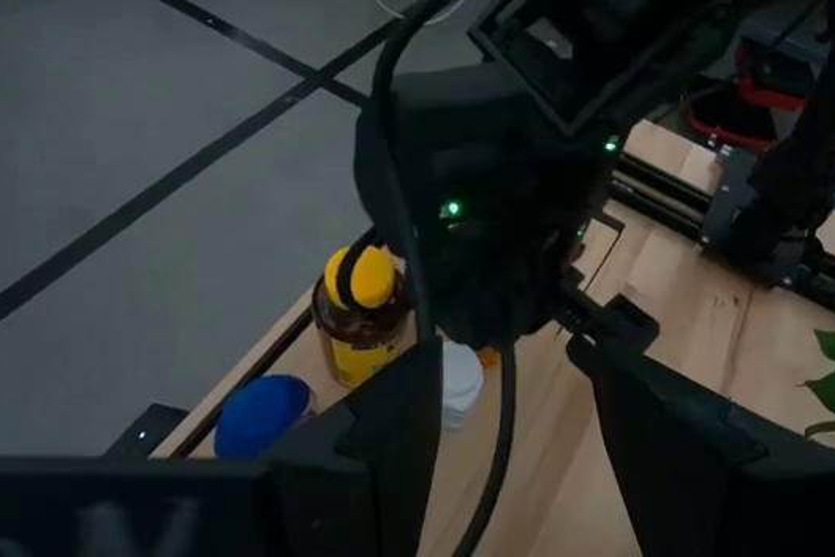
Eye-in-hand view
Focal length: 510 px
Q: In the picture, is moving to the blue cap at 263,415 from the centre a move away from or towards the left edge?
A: Towards.
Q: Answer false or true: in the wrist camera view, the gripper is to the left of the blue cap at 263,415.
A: False.
